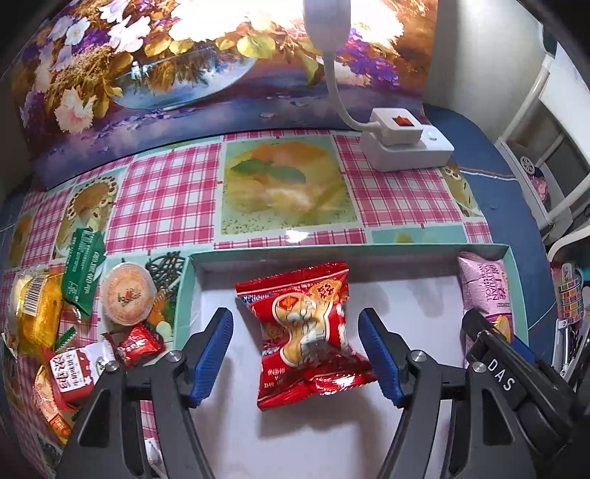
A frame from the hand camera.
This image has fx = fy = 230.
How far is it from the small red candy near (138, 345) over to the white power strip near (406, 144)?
296 mm.

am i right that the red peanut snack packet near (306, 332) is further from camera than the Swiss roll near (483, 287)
No.

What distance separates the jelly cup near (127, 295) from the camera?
131 mm.

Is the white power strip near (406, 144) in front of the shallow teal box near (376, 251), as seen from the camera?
No.

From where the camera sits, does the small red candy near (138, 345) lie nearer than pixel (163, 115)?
Yes.

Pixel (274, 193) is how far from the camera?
195 mm.

